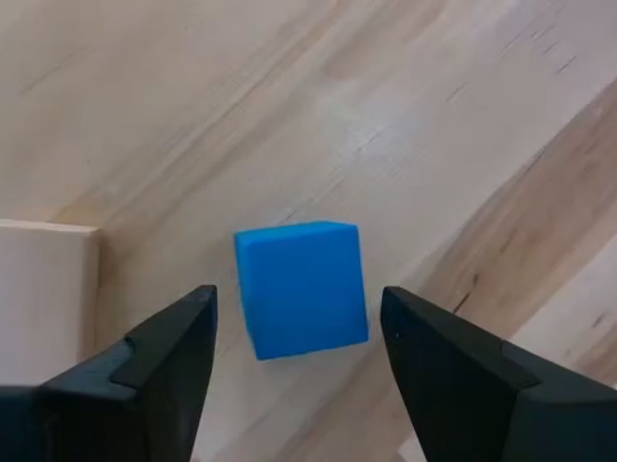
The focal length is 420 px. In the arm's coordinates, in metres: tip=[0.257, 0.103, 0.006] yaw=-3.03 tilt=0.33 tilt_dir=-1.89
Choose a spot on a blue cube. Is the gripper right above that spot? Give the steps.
Blue cube: pixel (298, 258)
Where the gripper would land: (307, 307)
Gap right in the picture ≈ -0.003 m
Gap up in the picture ≈ 0.014 m
Picture right, in the arm's axes = (cos(yaw), sin(yaw)) = (cos(-3.03), sin(-3.03)) = (-0.994, -0.111)
Picture up, in the arm's axes = (-sin(yaw), cos(yaw)) = (0.111, -0.994)
Move = gap right × picture right + gap up × picture up = -0.003 × (-0.994, -0.111) + 0.014 × (0.111, -0.994) = (0.005, -0.014) m
New position = tip + move = (0.257, 0.103) + (0.005, -0.014) = (0.262, 0.089) m
Distance to move = √(0.005² + (-0.014)²) = 0.015 m
Lined up (within 0.02 m)? 0.015 < 0.02, so yes
